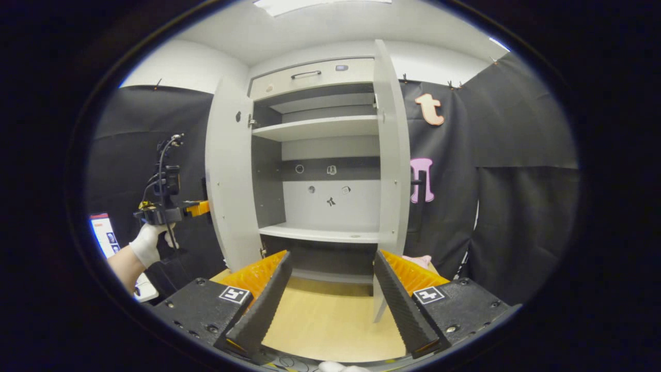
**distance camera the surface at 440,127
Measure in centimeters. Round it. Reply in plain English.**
Seen from the camera, the surface at 440,127 lies at a depth of 87 centimeters.

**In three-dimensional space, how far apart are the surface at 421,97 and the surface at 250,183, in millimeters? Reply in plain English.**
Measured in 3D, the distance from the surface at 421,97 to the surface at 250,183 is 1212 millimeters.

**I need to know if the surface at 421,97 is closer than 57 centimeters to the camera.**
No.

